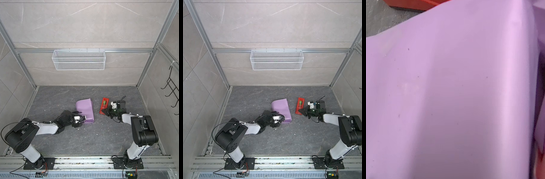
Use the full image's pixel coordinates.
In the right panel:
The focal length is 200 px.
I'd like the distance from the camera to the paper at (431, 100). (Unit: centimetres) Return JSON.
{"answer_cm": 9.3}
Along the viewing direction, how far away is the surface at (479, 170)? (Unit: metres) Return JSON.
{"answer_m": 0.071}
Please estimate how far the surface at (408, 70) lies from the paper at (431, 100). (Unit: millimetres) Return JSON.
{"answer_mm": 27}
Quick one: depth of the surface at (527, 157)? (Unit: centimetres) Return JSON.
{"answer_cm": 7.0}
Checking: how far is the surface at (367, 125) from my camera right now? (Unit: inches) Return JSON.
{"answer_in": 4.6}
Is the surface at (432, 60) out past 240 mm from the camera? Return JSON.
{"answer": false}
